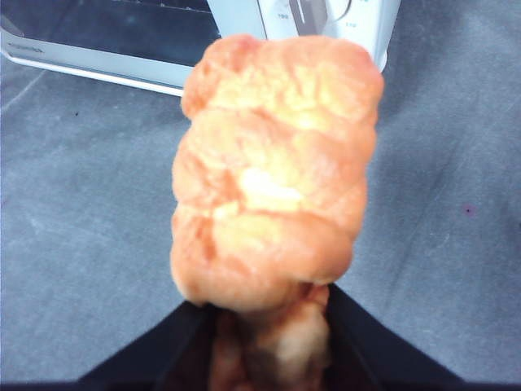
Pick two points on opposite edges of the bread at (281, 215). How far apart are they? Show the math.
Actual span ≈ 4.5 cm
Edge pixels: (176, 200), (360, 227)
Apparent span = √((360 − 176)² + (227 − 200)²) = 186 px
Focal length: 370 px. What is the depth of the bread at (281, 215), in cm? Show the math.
Distance = focal length × actual span ÷ apparent span = 370 × 4.5 ÷ 186 = 9.0 cm
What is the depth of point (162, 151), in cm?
35.0
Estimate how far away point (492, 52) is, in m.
0.329
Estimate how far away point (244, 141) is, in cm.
8.4
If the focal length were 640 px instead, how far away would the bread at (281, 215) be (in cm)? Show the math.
Distance = focal length × actual span ÷ apparent span = 640 × 4.5 ÷ 186 = 15.5 cm
